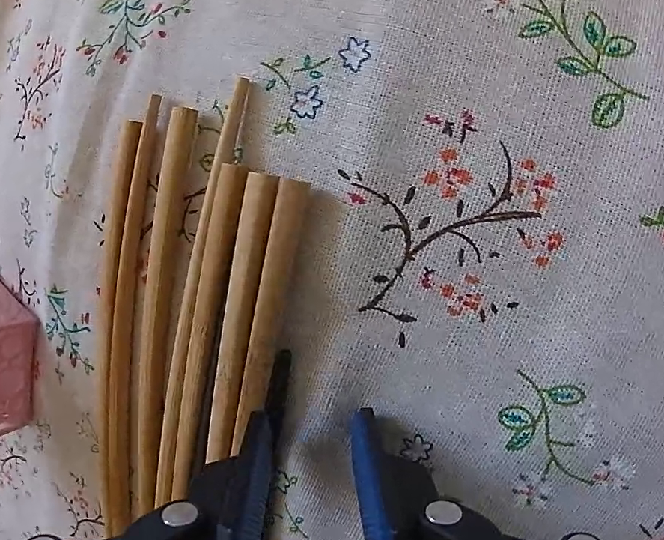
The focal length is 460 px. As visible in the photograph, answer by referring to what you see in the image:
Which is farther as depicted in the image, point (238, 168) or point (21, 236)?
point (21, 236)

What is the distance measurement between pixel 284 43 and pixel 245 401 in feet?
0.339

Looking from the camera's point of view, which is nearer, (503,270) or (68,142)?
(503,270)

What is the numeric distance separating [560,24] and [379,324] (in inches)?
3.48

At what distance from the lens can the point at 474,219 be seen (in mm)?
103

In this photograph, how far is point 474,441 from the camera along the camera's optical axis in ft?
0.346

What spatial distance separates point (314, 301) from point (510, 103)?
0.233 feet

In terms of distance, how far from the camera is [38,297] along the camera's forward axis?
7.32 inches

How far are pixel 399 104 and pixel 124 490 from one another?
175 millimetres

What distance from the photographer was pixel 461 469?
107 millimetres

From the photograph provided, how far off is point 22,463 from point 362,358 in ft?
0.780

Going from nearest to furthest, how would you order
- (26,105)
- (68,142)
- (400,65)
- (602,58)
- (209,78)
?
(602,58), (400,65), (209,78), (68,142), (26,105)

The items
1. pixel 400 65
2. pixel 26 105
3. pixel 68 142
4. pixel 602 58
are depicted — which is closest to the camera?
pixel 602 58

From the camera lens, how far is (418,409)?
112 millimetres

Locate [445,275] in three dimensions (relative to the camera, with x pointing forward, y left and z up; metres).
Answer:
(0.107, -0.027, -0.001)

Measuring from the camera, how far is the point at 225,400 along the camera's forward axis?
12.9cm

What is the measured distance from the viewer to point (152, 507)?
0.155m

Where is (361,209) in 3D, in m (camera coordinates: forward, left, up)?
(0.115, -0.007, 0.015)

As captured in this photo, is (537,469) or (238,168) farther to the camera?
(238,168)

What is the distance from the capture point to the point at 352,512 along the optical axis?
0.394 ft

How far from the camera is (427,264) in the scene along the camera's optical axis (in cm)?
10.9

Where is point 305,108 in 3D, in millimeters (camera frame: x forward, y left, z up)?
(119, 7, 43)

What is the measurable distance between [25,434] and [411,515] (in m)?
0.236
